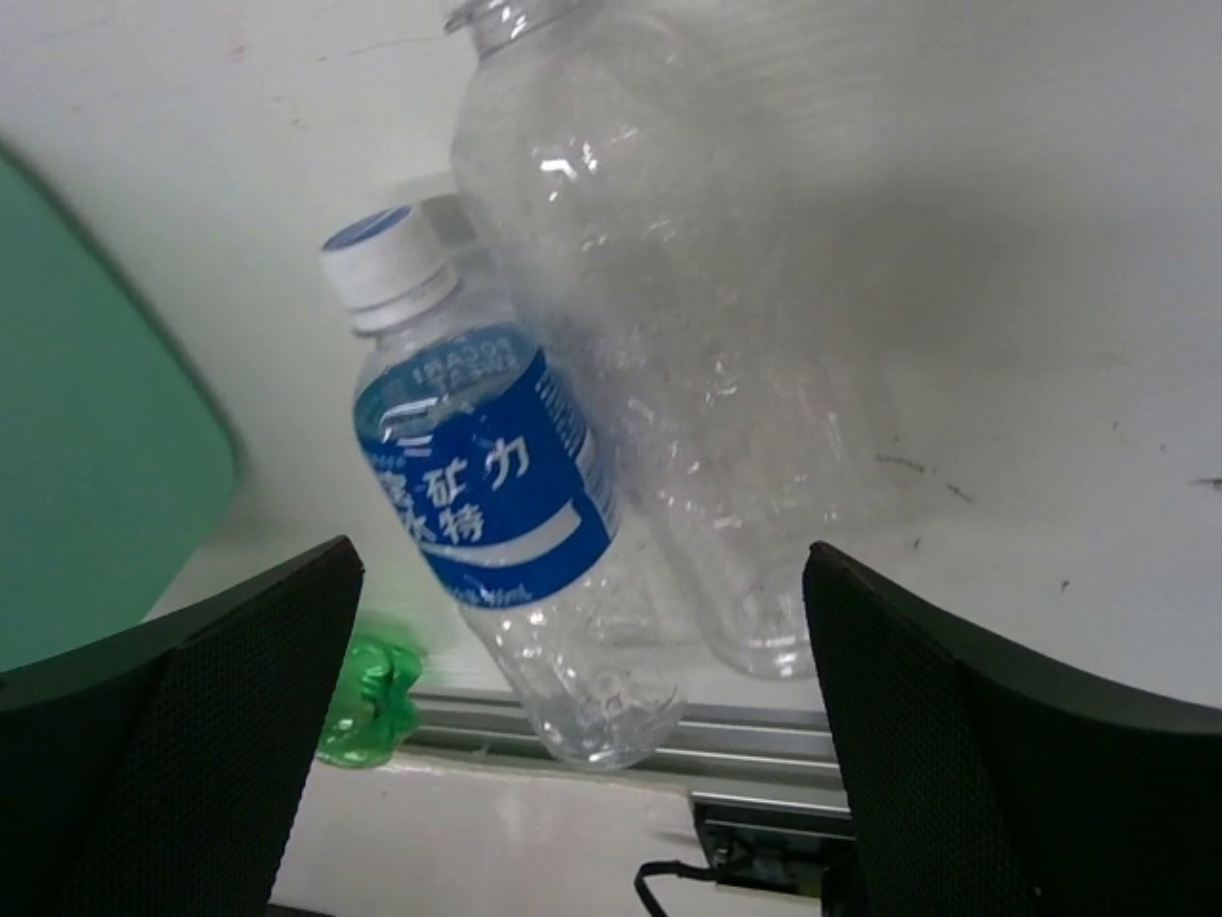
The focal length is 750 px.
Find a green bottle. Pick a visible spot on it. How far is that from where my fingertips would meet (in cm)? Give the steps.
Where the fingertips would meet: at (579, 553), depth ≈ 14.9 cm
Green bottle: at (371, 715), depth ≈ 34.9 cm
Ahead = object depth − fingertip depth = 34.9 − 14.9 = 20.0 cm
Right of the fingertips ≈ -10.6 cm
Down from the fingertips ≈ 9.8 cm
Distance = √(ahead² + right² + down²) = √(20.0² + (-10.6)² + 9.8²) = 24.7 cm
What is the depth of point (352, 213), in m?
0.225
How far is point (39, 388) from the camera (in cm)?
22.8
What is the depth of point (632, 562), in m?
0.297
